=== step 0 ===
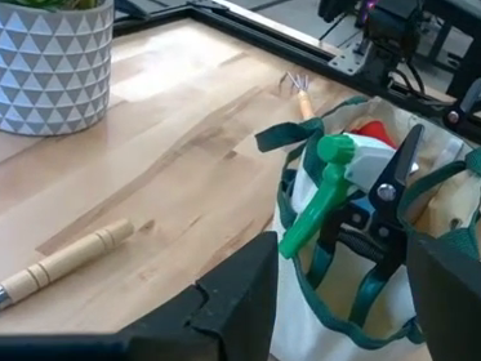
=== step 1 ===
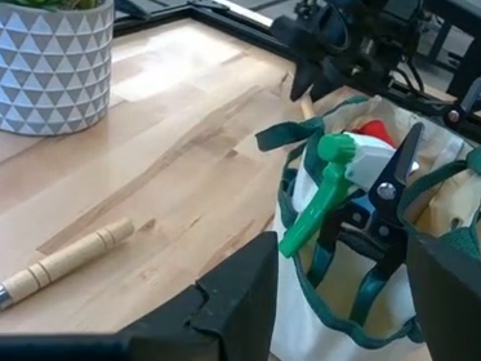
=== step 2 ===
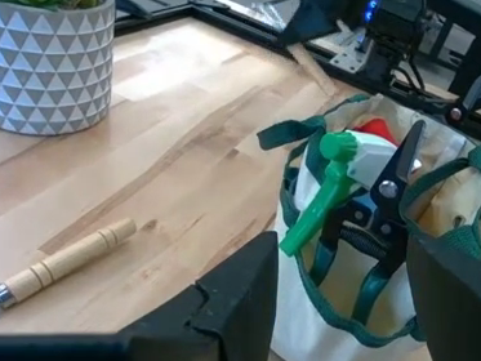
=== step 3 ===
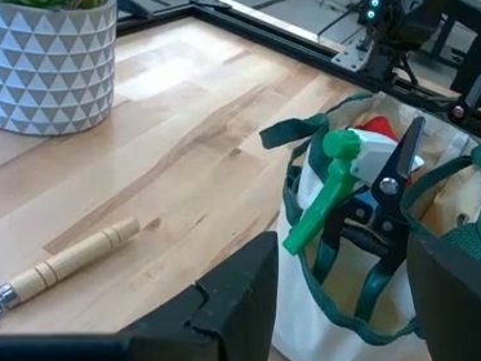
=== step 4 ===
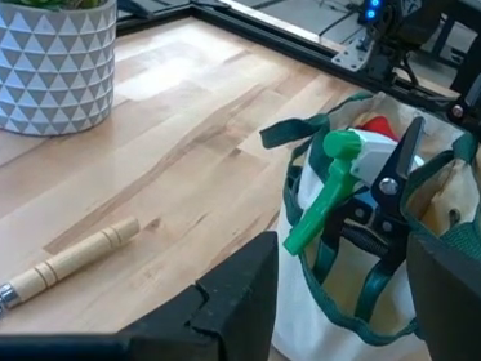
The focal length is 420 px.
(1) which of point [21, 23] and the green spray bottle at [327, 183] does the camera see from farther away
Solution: Point [21, 23]
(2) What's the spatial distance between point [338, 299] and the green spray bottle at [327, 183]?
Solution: 66 mm
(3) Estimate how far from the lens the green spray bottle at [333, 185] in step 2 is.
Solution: 216 mm
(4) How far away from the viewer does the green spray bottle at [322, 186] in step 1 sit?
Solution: 219 mm
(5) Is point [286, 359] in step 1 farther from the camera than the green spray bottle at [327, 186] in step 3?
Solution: Yes
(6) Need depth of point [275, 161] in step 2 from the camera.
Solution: 483 mm
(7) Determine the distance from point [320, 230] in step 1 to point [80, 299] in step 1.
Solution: 179 mm
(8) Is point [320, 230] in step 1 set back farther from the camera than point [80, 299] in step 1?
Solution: No
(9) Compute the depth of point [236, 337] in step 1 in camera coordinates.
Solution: 68 mm
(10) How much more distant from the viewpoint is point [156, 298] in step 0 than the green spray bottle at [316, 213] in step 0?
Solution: 95 mm
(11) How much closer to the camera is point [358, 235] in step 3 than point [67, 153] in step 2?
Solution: 203 mm
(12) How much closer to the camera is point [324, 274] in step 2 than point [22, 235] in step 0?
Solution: 111 mm
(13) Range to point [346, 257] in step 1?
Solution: 227 mm
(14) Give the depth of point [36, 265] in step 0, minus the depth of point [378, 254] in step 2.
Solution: 88 mm
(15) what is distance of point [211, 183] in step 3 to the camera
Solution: 429 mm
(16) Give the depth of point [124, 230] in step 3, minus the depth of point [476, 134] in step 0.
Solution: -320 mm
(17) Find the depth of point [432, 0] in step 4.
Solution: 559 mm
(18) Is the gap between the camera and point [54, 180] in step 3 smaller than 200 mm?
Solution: No
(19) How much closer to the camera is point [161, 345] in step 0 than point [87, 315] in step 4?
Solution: 253 mm
